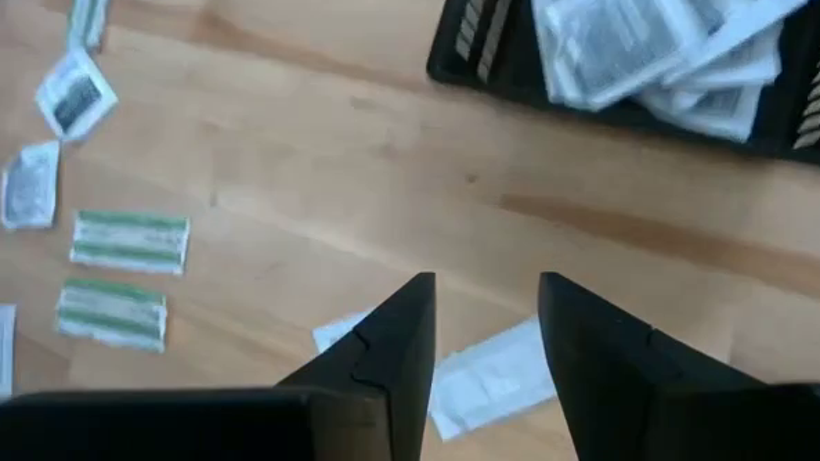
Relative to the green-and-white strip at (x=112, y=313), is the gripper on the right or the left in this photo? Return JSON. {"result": "right"}
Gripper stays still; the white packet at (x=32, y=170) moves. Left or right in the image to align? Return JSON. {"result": "right"}
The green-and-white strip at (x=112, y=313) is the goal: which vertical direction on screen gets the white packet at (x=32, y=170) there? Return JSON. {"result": "down"}
